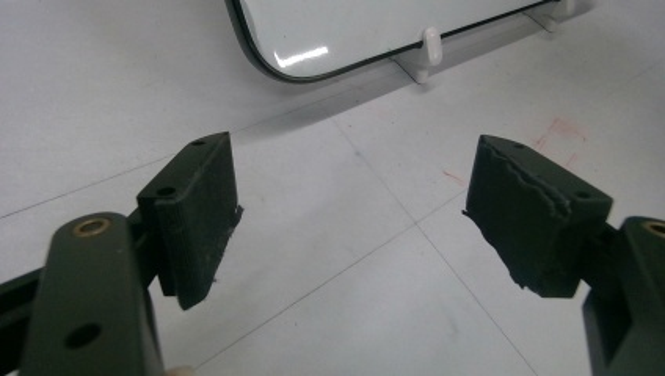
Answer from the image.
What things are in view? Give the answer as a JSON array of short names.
["black gripper jaws", "glossy panel with a dark edge", "white clips", "white surface with thin lines", "faint red marks"]
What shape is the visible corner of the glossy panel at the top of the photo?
The corner is rounded.
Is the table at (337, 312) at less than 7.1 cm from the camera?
no
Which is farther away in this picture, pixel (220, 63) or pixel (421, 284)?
pixel (220, 63)
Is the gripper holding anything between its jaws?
No, it's empty.
